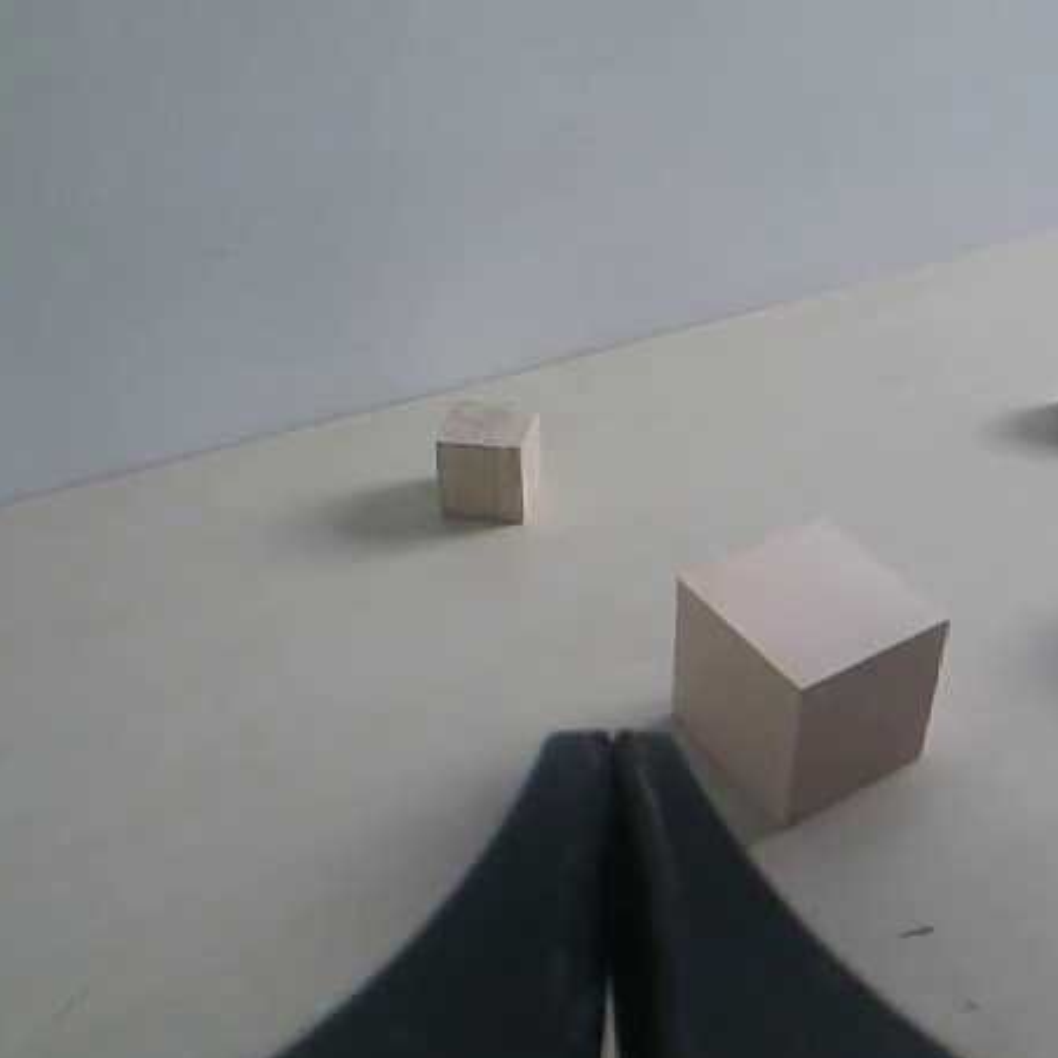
Measuring distance in pixels from the image's bottom edge, which of the smaller pale wood cube near (x=486, y=444) or the mid-size pale cube near (x=810, y=655) is closer?
[A] the mid-size pale cube
[B] the smaller pale wood cube
[A] the mid-size pale cube
If the mid-size pale cube near (x=810, y=655) were nudged away from the picture's centre line, which way would it travel, left or right?
[A] right
[B] left
[A] right
If I want a cropped picture showing the mid-size pale cube near (x=810, y=655) without the smaller pale wood cube near (x=486, y=444), should I cut from the left or right side?
[A] left
[B] right
[A] left
